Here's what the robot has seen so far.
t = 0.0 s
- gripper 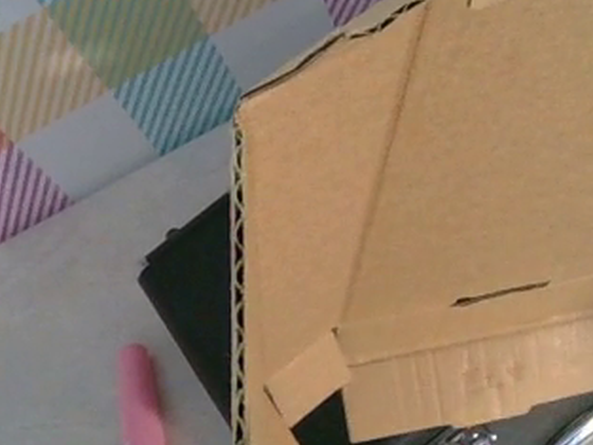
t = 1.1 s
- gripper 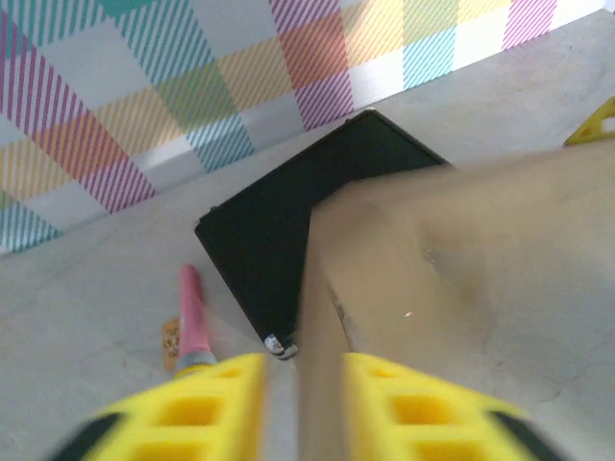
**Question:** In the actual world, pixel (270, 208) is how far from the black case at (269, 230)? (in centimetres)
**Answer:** Around 3 cm.

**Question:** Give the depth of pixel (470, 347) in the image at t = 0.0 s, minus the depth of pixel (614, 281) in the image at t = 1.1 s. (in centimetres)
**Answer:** -7 cm.

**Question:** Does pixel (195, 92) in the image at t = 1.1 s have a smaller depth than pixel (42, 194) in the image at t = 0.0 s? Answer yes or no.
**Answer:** Yes.

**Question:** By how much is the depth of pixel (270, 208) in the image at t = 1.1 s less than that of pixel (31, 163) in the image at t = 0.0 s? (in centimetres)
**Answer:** 12 cm.

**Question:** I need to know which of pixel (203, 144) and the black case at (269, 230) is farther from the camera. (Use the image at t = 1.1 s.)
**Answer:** Pixel (203, 144).

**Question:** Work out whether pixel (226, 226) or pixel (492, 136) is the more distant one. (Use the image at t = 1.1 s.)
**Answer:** Pixel (492, 136).

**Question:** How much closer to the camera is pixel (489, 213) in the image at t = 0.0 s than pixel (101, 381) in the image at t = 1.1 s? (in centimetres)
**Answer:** 23 cm.

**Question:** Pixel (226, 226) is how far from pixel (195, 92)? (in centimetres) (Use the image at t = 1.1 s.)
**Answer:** Around 20 cm.

